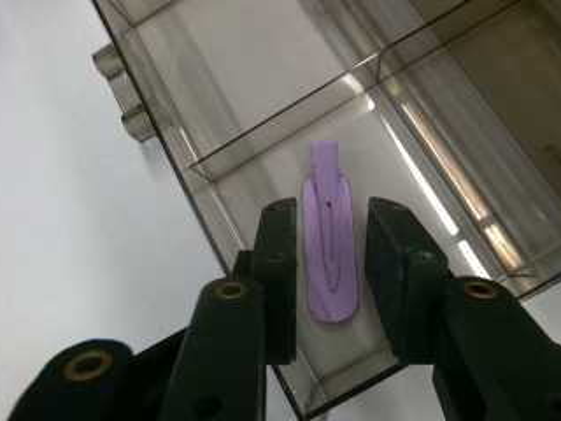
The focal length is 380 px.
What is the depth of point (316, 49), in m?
0.13
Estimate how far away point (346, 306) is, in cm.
11.0
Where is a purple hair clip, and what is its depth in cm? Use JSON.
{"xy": [330, 264], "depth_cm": 9.5}
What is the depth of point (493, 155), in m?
0.12
